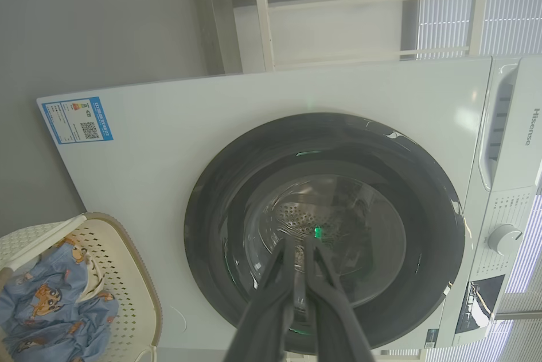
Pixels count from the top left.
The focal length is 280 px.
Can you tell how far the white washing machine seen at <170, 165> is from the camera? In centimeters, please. 47.2 cm
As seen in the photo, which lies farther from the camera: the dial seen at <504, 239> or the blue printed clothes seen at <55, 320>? the dial
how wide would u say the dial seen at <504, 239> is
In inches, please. 2.1 in
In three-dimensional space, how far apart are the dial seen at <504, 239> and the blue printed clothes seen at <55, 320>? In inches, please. 29.1 in
